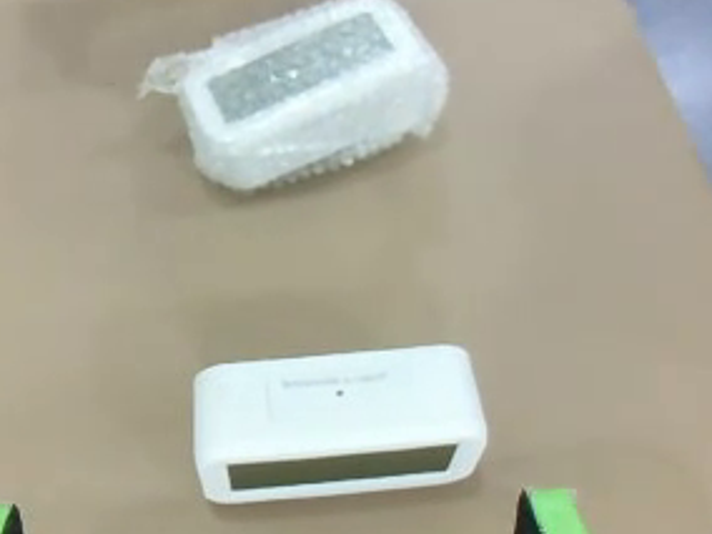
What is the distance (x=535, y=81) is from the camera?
0.614 metres

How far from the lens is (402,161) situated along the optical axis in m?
0.571

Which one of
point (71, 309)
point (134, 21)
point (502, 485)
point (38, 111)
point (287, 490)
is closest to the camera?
point (287, 490)

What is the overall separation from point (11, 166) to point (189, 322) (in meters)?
0.165

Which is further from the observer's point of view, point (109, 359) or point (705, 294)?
point (705, 294)

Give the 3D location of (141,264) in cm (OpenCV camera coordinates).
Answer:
(-12.4, -0.1, 52.3)

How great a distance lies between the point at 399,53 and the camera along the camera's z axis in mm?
522

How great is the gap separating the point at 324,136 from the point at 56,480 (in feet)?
0.802

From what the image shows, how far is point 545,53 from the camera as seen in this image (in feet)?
2.055

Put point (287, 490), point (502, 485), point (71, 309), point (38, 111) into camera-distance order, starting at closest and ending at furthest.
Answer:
point (287, 490), point (502, 485), point (71, 309), point (38, 111)

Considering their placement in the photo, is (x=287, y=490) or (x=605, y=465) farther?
(x=605, y=465)

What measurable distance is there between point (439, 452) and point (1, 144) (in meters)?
0.348

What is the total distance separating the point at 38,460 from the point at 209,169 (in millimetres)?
191

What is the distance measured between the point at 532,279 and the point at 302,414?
0.189 meters

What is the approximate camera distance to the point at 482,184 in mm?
566

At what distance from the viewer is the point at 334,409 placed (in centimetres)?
41.0

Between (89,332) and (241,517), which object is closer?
(241,517)

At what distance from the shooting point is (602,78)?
61.8 cm

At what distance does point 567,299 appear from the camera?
20.80 inches

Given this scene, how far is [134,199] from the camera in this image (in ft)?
1.790

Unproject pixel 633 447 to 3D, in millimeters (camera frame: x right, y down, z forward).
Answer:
(154, 99, 484)

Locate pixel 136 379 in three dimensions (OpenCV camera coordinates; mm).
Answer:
(-119, 62, 486)

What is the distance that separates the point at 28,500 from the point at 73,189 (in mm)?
199
